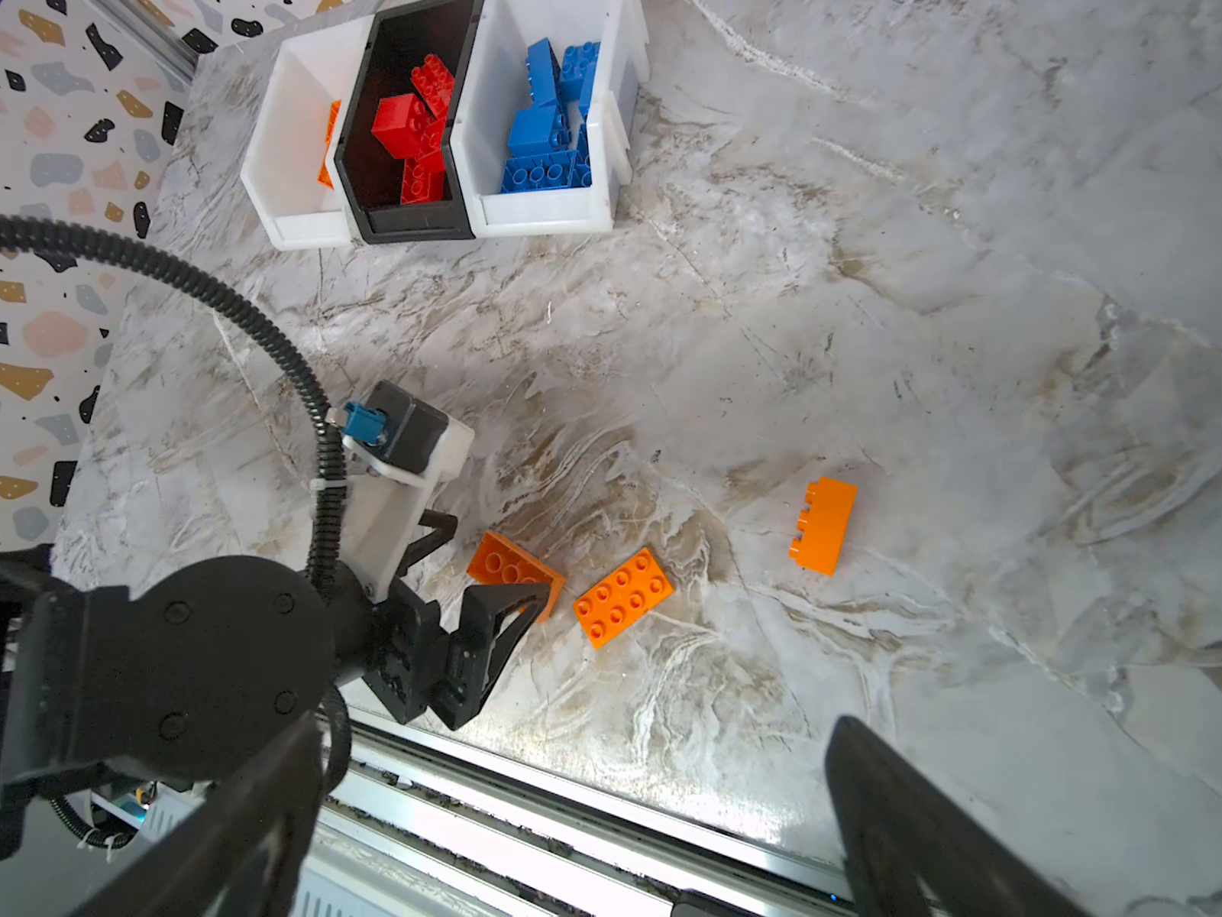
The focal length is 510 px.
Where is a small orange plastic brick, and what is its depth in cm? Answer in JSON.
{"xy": [634, 590], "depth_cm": 33.0}
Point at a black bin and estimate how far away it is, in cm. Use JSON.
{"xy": [399, 36], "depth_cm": 45.9}
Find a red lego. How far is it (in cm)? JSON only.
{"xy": [399, 122], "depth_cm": 44.1}
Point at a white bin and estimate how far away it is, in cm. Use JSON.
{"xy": [502, 93], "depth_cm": 41.4}
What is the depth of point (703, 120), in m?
0.399
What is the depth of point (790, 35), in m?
0.386
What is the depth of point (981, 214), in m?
0.311
